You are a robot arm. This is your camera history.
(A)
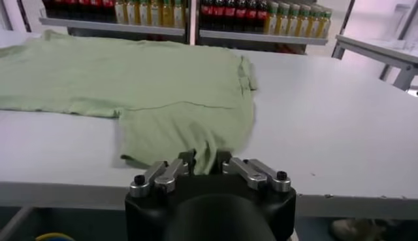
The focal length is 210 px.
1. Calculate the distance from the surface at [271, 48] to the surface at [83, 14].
1.22 metres
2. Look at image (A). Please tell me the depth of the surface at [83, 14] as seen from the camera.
1.31 metres
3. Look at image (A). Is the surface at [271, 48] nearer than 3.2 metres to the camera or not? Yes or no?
Yes
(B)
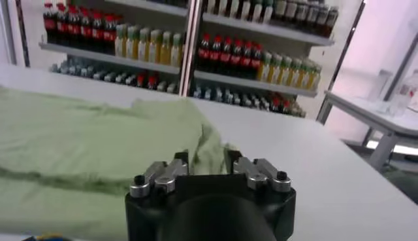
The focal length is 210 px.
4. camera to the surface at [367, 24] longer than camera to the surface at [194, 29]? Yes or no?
Yes
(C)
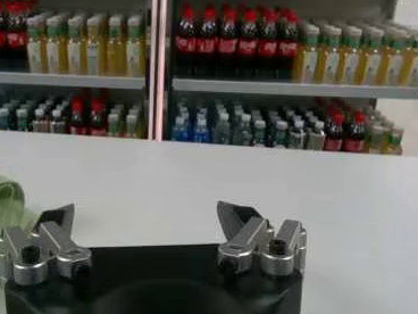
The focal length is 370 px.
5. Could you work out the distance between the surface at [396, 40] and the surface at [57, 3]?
1.29 metres
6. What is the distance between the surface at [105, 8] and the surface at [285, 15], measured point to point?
0.72 metres
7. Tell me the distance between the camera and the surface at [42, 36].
1.27 metres
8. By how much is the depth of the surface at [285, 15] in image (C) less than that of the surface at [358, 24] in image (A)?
0.65 metres
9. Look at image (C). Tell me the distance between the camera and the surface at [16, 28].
1.24 metres
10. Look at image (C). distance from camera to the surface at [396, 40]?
1.35 metres
